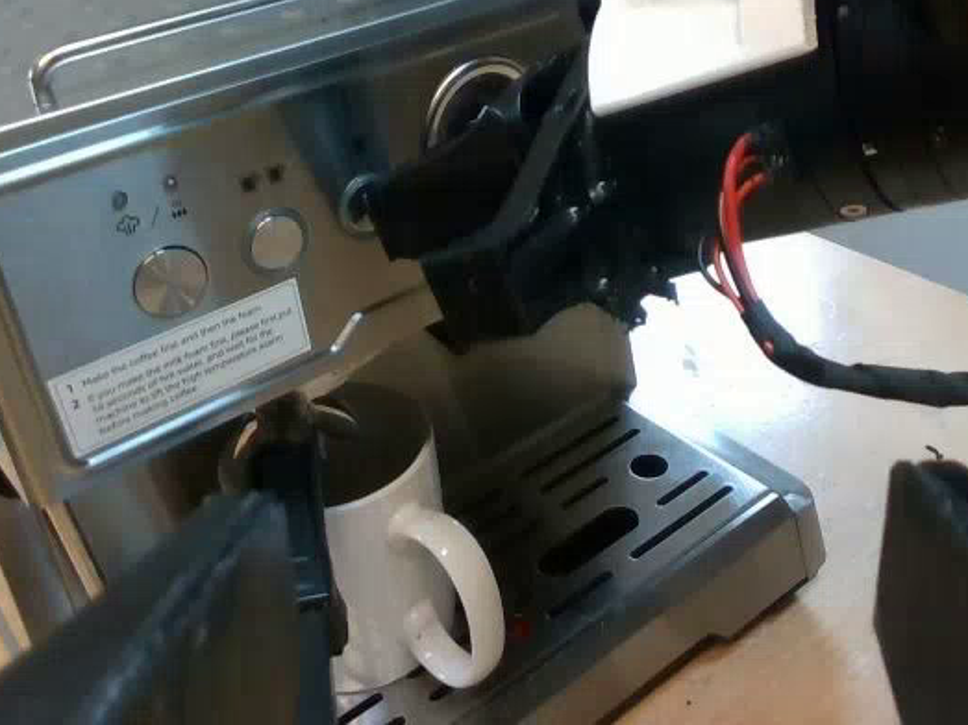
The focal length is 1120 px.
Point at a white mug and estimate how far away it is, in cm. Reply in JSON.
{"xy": [402, 557], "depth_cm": 41.5}
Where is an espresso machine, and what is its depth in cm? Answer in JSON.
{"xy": [254, 187], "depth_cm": 29.2}
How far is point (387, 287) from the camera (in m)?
0.334
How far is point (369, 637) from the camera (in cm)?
42.9
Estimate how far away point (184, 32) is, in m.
0.284
